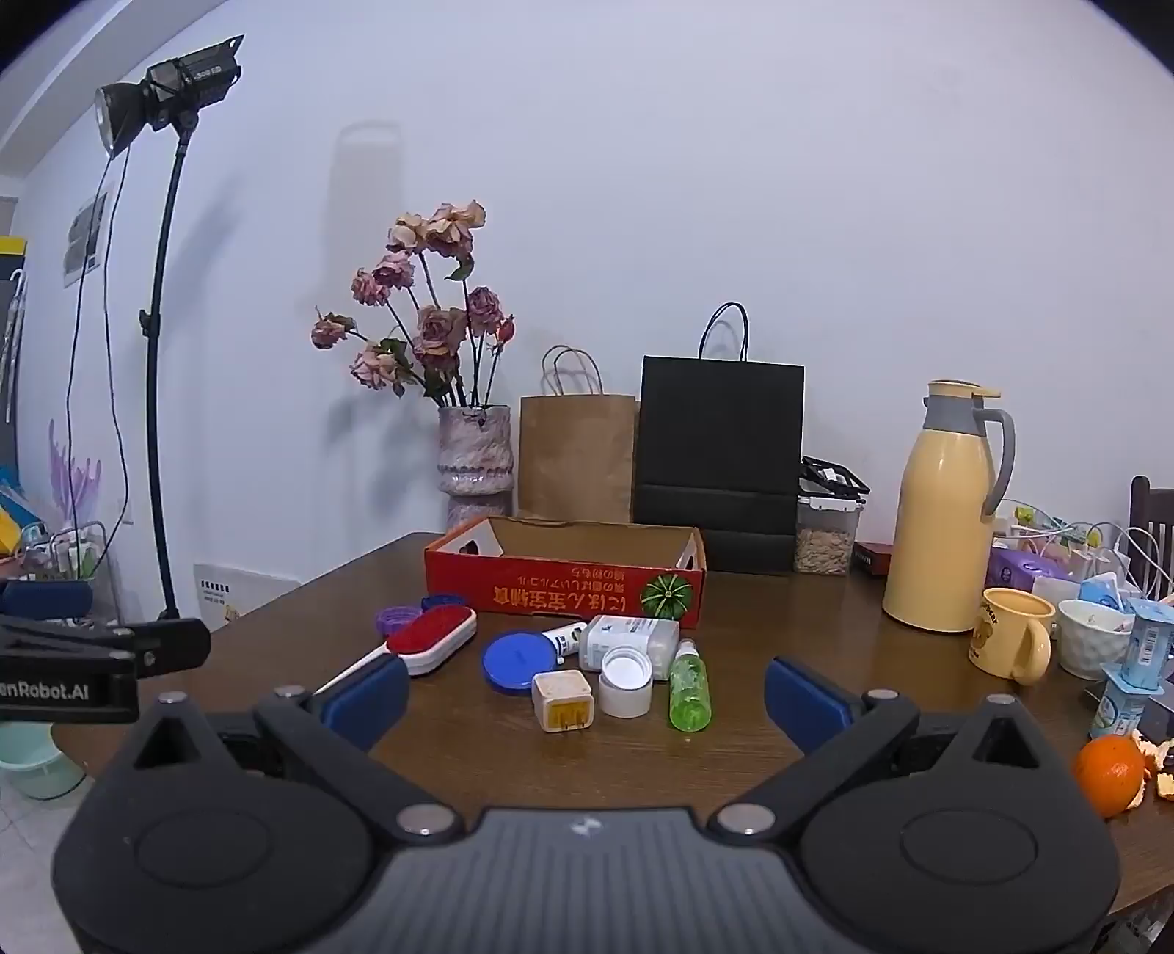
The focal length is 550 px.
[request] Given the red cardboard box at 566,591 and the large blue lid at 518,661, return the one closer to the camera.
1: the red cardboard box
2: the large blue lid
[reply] 2
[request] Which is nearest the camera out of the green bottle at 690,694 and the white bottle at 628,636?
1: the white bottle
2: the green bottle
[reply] 2
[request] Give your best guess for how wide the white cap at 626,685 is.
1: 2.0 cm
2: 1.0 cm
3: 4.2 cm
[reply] 3
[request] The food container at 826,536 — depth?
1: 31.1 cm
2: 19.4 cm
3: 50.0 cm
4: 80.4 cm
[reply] 4
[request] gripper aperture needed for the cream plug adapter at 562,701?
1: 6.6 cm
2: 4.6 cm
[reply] 2
